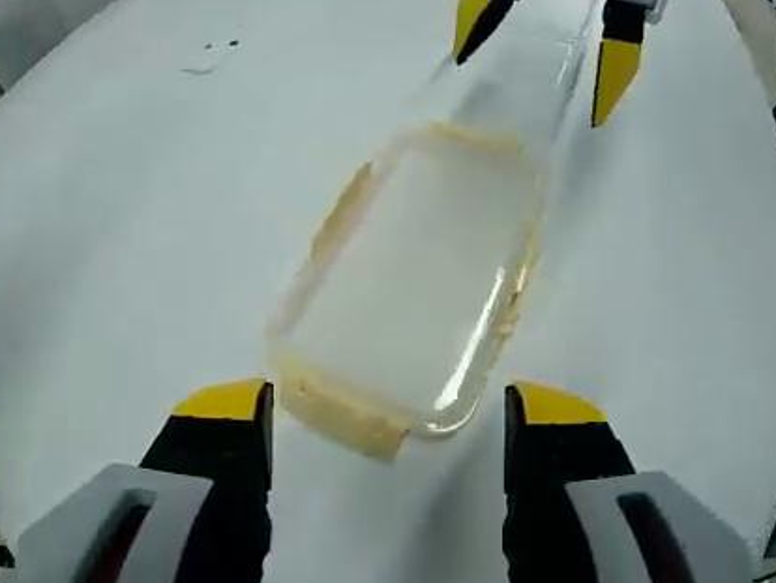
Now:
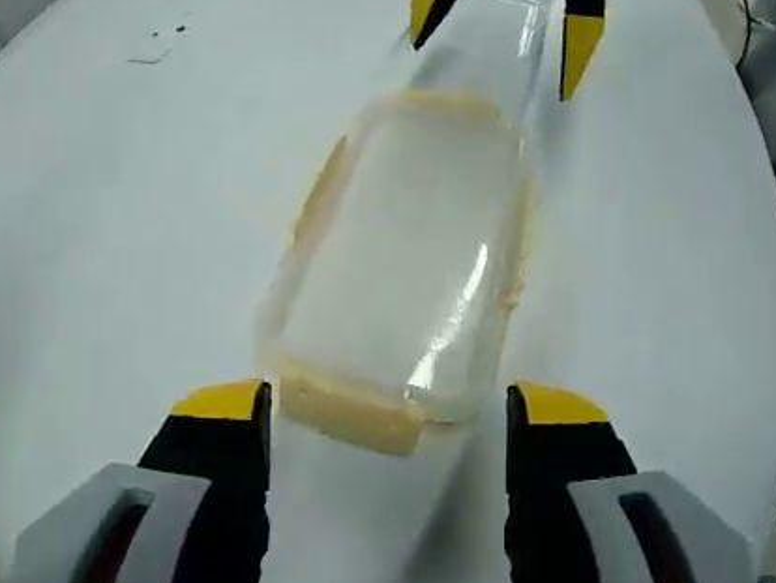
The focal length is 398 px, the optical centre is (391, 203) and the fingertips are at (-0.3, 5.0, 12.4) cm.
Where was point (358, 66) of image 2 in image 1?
[396, 89]
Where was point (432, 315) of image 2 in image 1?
[434, 332]
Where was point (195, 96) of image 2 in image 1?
[241, 110]
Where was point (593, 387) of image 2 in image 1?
[592, 393]
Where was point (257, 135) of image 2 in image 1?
[293, 153]
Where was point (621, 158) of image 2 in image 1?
[643, 193]
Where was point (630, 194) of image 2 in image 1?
[649, 229]
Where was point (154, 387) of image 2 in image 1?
[170, 376]
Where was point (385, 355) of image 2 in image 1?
[385, 364]
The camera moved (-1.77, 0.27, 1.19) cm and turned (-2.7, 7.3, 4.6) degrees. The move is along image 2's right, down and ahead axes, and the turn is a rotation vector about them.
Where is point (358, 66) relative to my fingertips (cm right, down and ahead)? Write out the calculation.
Same point in image 1: (396, 89)
Lens distortion: small
Corrected for the turn = (396, 89) rotated by (2.7, -7.3, -4.6) degrees = (335, 69)
Disparity in x = 335 - 358 = -23 px
Pixels from centre = 335 - 391 = -56 px
Depth = (focal length * move right - pixels from centre * move ahead) / disparity = (398 * (-1.77) - (-56) * 1.19) / (-23) = (-704.46 - (-66.64)) / (-23) = -637.82 / (-23) = 27.7 cm
Right of the camera: about -2.4 cm
Down from the camera: about -10.0 cm
Offset = (right, down, depth) - fingertips = (-2.4, -10.0, 27.7) - (-0.3, 5.0, 12.4) = (-2.1, -15.0, 15.3) cm
Would the fingertips close on that exact spot? no
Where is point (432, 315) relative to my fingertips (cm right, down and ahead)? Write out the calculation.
Same point in image 1: (434, 332)
Lens distortion: small
Corrected for the turn = (434, 332) rotated by (2.7, -7.3, -4.6) degrees = (392, 309)
Disparity in x = 392 - 432 = -40 px
Pixels from centre = 392 - 391 = 1 px
Depth = (focal length * move right - pixels from centre * move ahead) / disparity = (398 * (-1.77) - 1 * 1.19) / (-40) = (-704.46 - 1.19) / (-40) = -705.65 / (-40) = 17.6 cm
Right of the camera: about 1.9 cm
Down from the camera: about 5.1 cm
Offset = (right, down, depth) - fingertips = (1.9, 5.1, 17.6) - (-0.3, 5.0, 12.4) = (2.2, 0.1, 5.2) cm
Would the fingertips close on that exact spot? no
